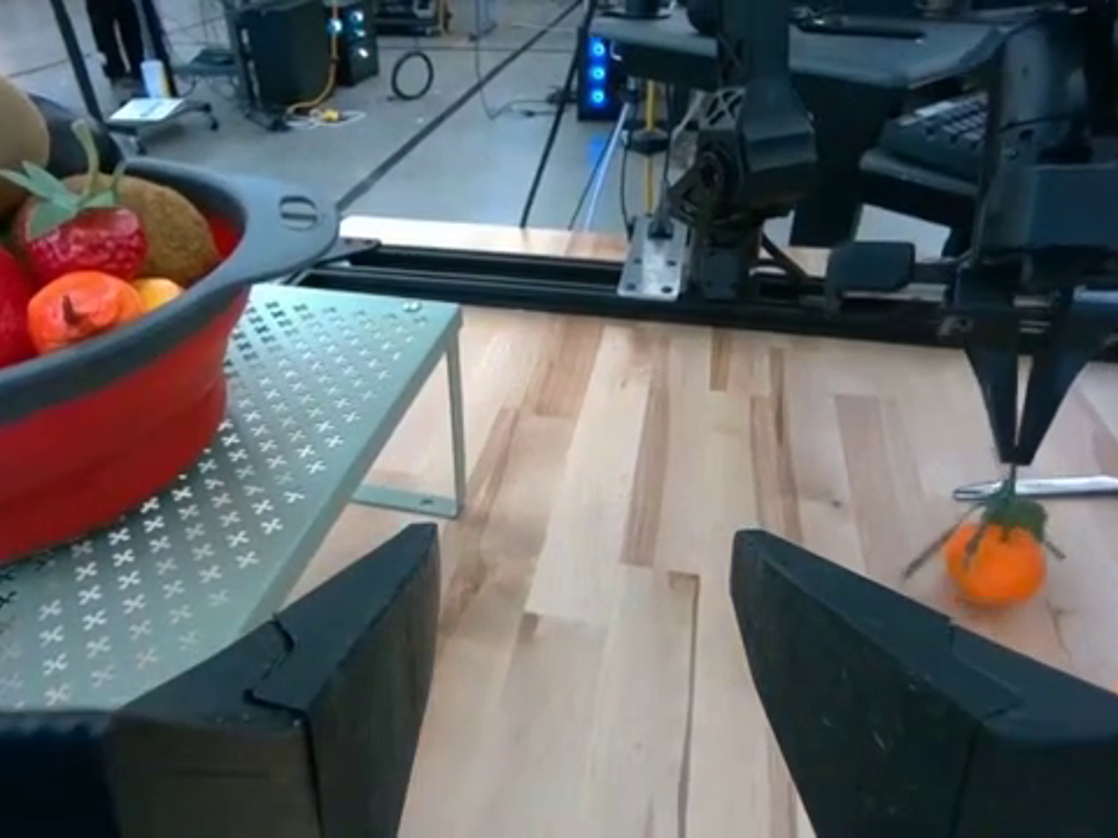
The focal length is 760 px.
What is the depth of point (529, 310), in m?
0.648
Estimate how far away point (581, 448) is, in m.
0.495
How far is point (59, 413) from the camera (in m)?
0.193
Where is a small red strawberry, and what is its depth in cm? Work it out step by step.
Position in the image: (80, 233)
Opposite edges: (11, 230), (116, 197)
Apparent size = √((116 − 11)² + (230 − 197)²) = 110 px
True size ≈ 3.1 cm
Distance = focal length × true size ÷ apparent size = 760 × 3.1 ÷ 110 = 21.4 cm
